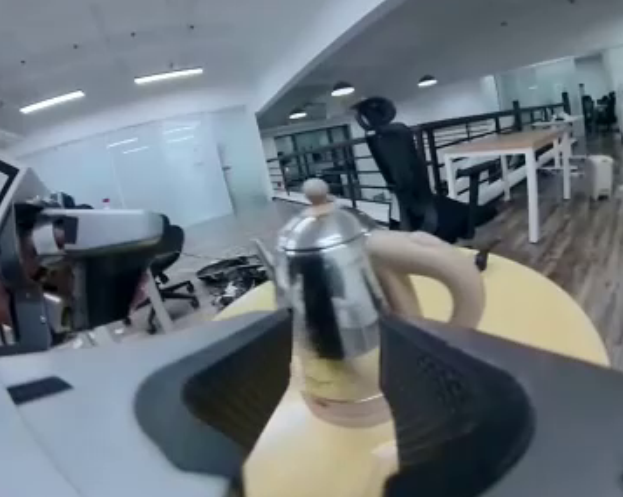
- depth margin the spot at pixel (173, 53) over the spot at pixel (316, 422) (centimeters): 378
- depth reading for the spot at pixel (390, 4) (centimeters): 158
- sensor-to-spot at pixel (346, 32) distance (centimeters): 212
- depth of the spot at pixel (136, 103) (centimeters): 431
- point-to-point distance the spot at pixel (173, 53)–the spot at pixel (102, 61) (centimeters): 146
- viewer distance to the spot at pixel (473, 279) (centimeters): 19
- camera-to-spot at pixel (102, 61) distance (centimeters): 357
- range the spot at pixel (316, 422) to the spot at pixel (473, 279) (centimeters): 23
